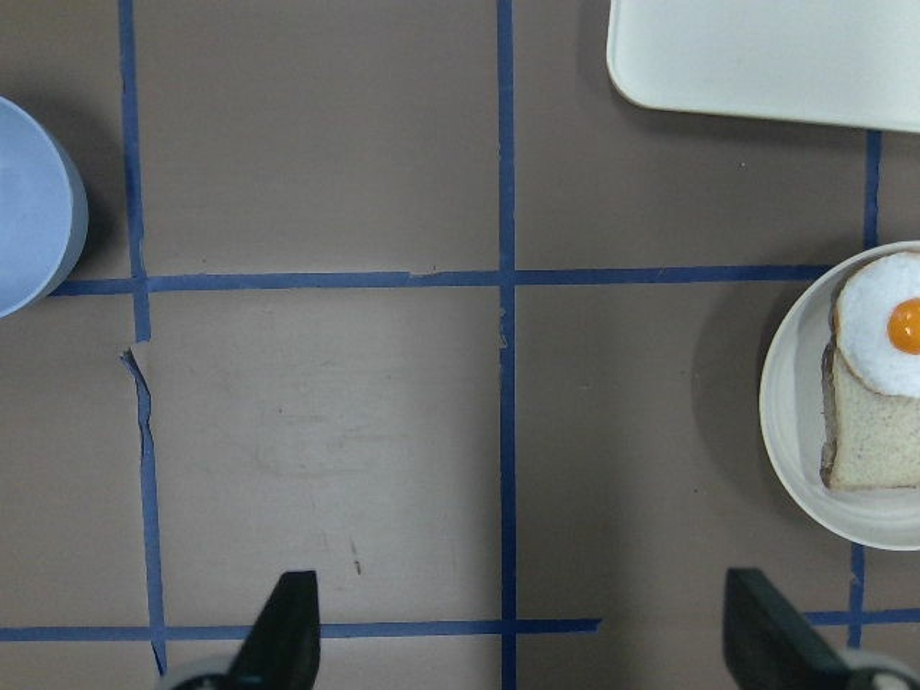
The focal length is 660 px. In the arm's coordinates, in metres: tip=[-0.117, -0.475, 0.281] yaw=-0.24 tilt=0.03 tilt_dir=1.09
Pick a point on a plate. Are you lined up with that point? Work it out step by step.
Plate: at (873, 518)
Where the gripper would land: (479, 400)
Gap right in the image ≈ 0.263 m
Gap up in the image ≈ -0.083 m
Image right, in the arm's axes = (cos(yaw), sin(yaw)) = (cos(-0.24), sin(-0.24)) = (0.971, -0.238)
Image up, in the arm's axes = (-sin(yaw), cos(yaw)) = (0.238, 0.971)
Move = gap right × image right + gap up × image up = 0.263 × (0.971, -0.238) + (-0.083) × (0.238, 0.971) = (0.236, -0.143) m
New position = tip + move = (-0.117, -0.475) + (0.236, -0.143) = (0.119, -0.618) m
Distance to move = √(0.236² + (-0.143)²) = 0.276 m
Lined up (within 0.02 m)? 0.276 ≥ 0.02, so no
